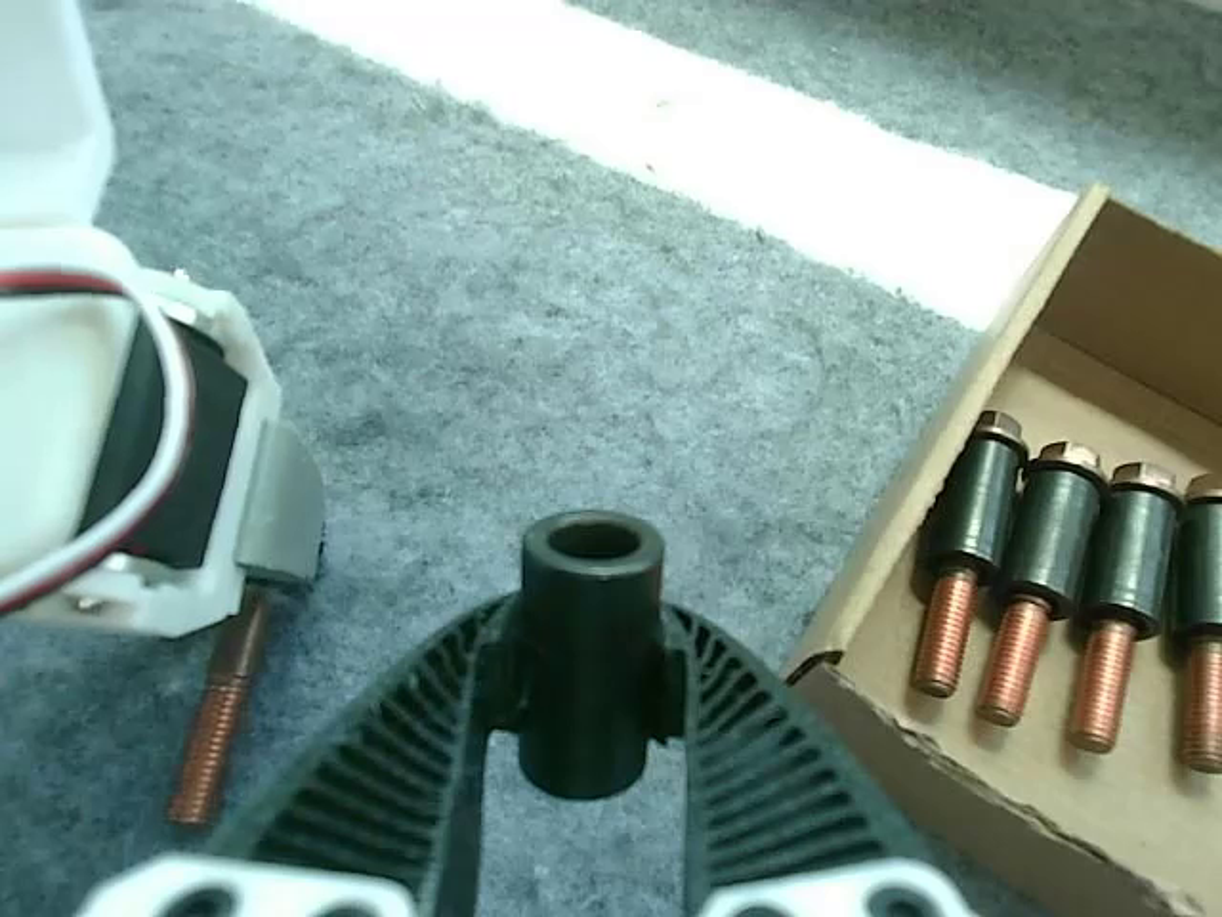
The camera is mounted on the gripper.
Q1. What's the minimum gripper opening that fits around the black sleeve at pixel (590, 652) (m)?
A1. around 0.020 m

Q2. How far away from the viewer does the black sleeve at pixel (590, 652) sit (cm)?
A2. around 10.7 cm

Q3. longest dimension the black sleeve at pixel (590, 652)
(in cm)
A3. around 3.8 cm

